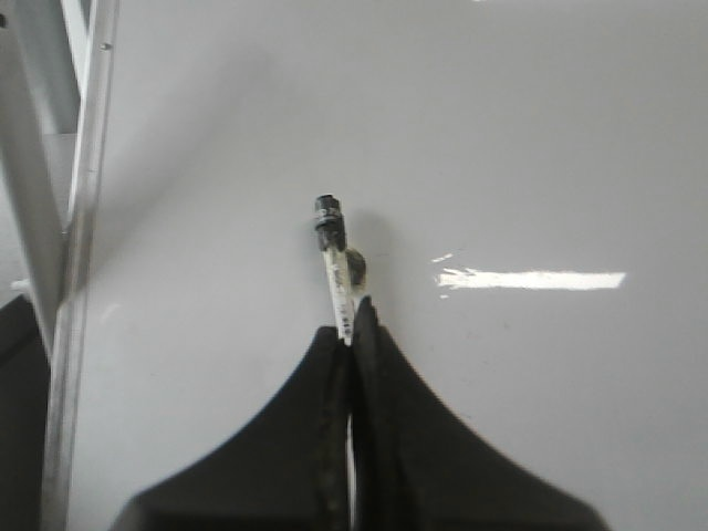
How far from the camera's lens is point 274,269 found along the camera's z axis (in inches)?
16.50

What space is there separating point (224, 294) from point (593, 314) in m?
0.274

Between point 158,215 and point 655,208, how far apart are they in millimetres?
376

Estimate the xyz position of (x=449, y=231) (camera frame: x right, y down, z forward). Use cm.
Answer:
(7.2, -0.7, 41.1)

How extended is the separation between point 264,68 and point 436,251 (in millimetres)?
203

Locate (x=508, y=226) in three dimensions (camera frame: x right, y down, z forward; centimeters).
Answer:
(11.5, -1.1, 40.7)

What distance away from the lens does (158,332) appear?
1.377 ft

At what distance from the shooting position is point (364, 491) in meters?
0.088

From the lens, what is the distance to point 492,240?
40.7 cm

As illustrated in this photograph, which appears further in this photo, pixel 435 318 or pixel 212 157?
pixel 212 157

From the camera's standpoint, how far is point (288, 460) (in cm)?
6.5

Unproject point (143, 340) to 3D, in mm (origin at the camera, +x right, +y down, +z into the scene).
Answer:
(-163, 76, 420)

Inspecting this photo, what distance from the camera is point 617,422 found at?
380mm

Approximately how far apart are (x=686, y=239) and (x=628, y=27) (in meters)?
0.166

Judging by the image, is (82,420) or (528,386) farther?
(82,420)

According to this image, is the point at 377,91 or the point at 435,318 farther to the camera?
the point at 377,91

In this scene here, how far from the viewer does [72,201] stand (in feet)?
1.432

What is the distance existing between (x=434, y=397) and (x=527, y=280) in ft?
1.091

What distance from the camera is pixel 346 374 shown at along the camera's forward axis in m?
0.108

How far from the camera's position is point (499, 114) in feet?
1.376

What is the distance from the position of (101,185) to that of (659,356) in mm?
439
